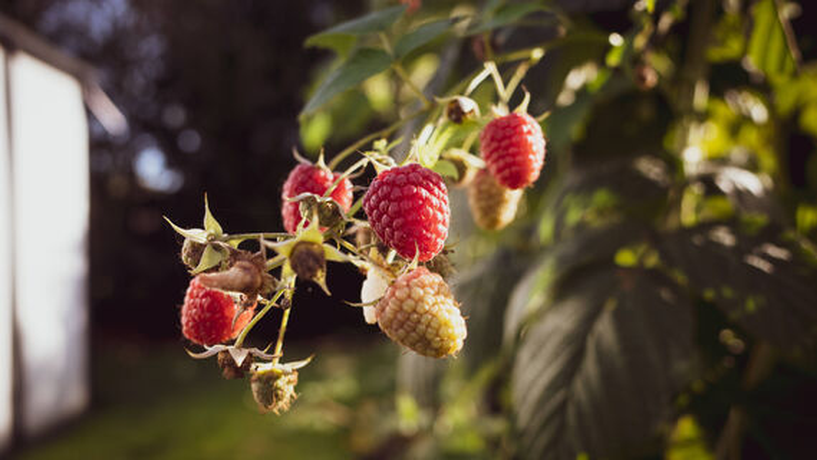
How far into the scene is the thin stem @ column 369, row 140, counting from the camera in inches?
8.7
How wide is the unripe yellow raspberry @ column 422, row 315 from the gripper's point of view in inches?
0.7
Before I do anything, I need to know how wide the ripe red raspberry @ column 409, row 210 is. Give it in inches.
0.7
